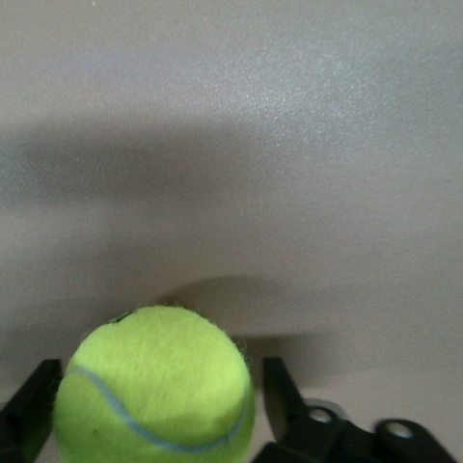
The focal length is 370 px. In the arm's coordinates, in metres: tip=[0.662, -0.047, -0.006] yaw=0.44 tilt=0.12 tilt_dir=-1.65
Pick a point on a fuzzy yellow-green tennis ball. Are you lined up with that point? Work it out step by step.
Fuzzy yellow-green tennis ball: at (156, 387)
Where the gripper would land: (162, 368)
Gap right in the image ≈ 0.005 m
Gap up in the image ≈ 0.027 m (as if seen from straight overhead; perspective puts the point's pixel below the landing spot)
Image right, in the arm's axes = (cos(yaw), sin(yaw)) = (cos(0.44), sin(0.44)) = (0.905, 0.426)
Image up, in the arm's axes = (-sin(yaw), cos(yaw)) = (-0.426, 0.905)
Move = gap right × image right + gap up × image up = 0.005 × (0.905, 0.426) + 0.027 × (-0.426, 0.905) = (-0.007, 0.027) m
Goal = tip + move = (0.662, -0.047) + (-0.007, 0.027) = (0.655, -0.020) m
Length of the move = √((-0.007)² + 0.027²) = 0.028 m
Lined up (within 0.02 m)? 0.028 ≥ 0.02, so no
